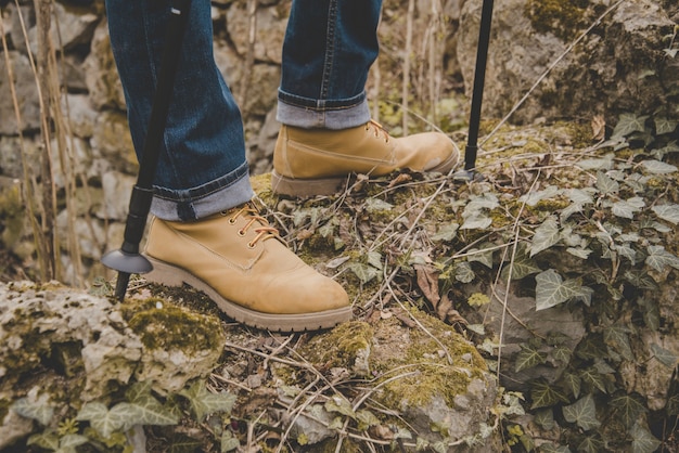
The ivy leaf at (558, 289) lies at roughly 102 cm from the camera.
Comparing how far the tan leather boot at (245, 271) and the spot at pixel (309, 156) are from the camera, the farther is the spot at pixel (309, 156).
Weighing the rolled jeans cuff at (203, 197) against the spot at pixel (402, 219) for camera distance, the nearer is the rolled jeans cuff at (203, 197).
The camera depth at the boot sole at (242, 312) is 97 cm.
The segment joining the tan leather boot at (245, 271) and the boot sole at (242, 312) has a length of 5 cm.
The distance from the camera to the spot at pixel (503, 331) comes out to 106 cm.
